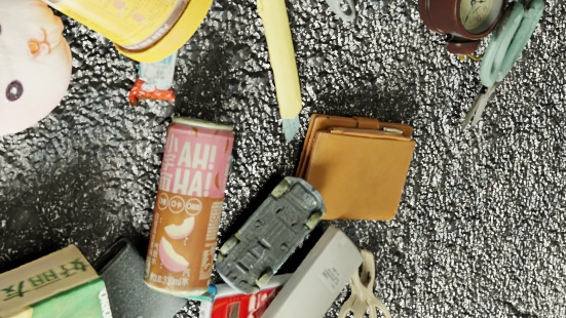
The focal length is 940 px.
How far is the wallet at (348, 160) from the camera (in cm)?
94.5
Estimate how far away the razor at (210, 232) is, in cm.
86.0
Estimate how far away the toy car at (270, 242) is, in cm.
88.5
